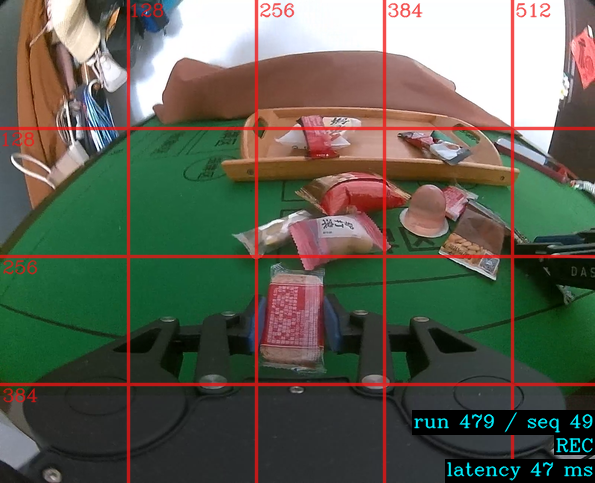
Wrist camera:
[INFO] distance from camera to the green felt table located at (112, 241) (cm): 24
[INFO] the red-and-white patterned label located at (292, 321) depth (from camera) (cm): 13
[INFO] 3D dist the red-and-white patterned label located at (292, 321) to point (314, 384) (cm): 7
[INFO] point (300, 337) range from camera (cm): 12
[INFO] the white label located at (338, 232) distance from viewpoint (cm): 20
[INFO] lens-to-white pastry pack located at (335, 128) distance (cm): 34
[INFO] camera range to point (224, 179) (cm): 33
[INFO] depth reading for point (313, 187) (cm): 25
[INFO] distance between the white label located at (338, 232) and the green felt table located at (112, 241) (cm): 23
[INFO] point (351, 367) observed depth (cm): 14
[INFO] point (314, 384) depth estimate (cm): 6
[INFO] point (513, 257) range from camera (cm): 20
